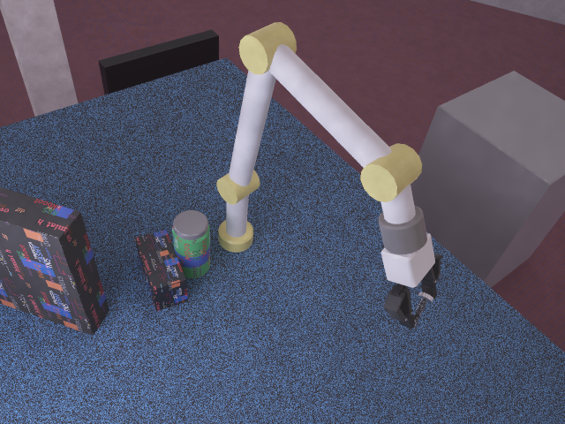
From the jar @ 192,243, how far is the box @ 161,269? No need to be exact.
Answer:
0.08 metres
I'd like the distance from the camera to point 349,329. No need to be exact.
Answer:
1.00 metres
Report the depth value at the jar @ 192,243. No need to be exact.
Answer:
0.95 metres
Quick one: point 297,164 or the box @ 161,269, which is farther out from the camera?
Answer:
point 297,164
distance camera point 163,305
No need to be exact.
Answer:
0.98 metres
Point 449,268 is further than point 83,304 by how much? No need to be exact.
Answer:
0.26 metres
